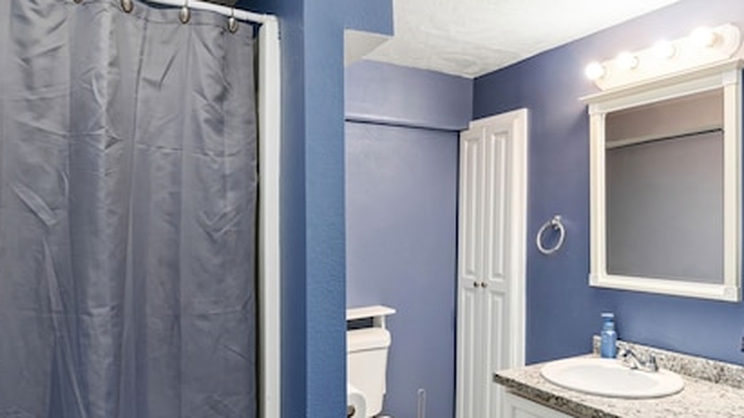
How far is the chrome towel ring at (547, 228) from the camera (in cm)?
275.8
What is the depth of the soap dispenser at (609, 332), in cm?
238.5
